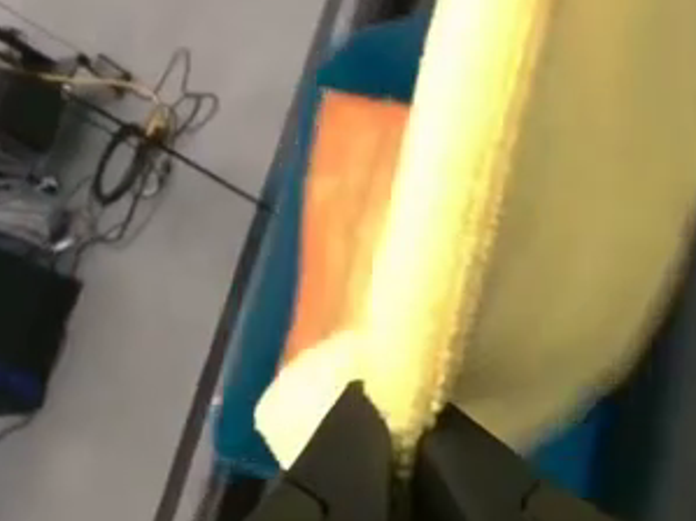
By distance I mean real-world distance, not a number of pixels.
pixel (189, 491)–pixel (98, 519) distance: 0.4 metres.
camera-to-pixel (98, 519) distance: 2.0 metres.
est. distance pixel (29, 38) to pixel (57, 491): 2.0 metres.
